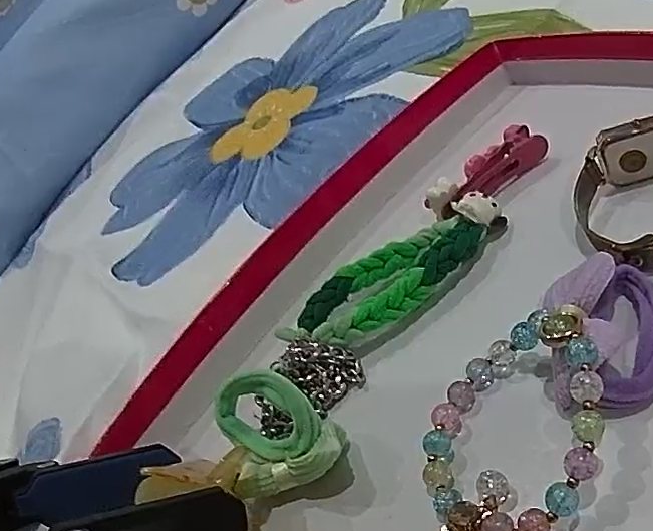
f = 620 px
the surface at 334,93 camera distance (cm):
39.1
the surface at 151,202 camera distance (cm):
43.6
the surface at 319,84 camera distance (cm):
41.4
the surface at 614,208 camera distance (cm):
20.3
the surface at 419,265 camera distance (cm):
21.9
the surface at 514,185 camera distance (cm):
24.4
